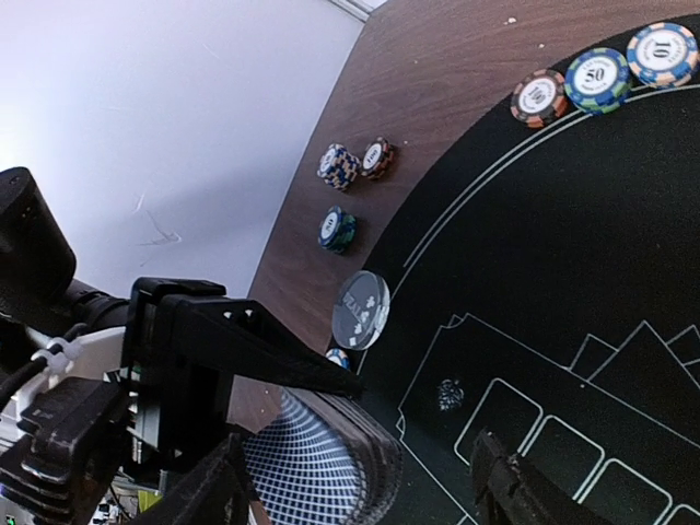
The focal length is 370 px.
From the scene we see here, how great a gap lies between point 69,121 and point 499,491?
0.654 meters

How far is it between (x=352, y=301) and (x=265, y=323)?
115mm

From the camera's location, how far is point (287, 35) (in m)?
0.550

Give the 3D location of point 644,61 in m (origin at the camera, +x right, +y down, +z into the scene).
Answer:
(0.142, -0.097, 0.125)

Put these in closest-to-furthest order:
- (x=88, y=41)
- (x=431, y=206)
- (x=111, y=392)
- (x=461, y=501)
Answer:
(x=111, y=392) < (x=461, y=501) < (x=431, y=206) < (x=88, y=41)

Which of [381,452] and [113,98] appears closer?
[381,452]

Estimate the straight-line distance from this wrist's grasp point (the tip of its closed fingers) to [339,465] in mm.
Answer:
19

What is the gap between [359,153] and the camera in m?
0.386

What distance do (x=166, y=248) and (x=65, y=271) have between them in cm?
43.8

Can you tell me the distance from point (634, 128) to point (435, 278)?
14.5 centimetres

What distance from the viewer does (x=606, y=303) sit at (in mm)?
131

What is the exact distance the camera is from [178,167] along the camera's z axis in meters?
0.531

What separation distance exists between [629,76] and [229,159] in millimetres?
547

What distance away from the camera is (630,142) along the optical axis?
137 mm

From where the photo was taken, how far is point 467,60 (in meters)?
0.272

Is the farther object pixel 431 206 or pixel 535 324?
pixel 431 206

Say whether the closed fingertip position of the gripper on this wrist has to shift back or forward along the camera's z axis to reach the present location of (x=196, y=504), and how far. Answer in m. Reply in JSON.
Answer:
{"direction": "back", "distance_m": 0.033}

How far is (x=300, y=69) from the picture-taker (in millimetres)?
573

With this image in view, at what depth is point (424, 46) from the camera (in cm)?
34.3

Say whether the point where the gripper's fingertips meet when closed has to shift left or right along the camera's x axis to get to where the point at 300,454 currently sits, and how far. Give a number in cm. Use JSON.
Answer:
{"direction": "left", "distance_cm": 2.2}

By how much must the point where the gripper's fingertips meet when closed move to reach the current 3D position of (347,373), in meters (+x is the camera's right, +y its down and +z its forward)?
(-0.005, -0.007, 0.058)

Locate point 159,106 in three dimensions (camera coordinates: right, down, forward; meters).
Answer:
(-0.307, -0.238, 0.492)

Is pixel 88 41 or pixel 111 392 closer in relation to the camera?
pixel 111 392

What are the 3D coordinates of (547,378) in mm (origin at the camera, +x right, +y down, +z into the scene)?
(85, 53, 144)

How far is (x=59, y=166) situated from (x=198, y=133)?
9.37 inches

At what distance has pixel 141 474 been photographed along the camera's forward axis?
13.5 cm

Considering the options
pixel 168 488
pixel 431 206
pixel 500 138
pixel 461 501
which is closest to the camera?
pixel 168 488
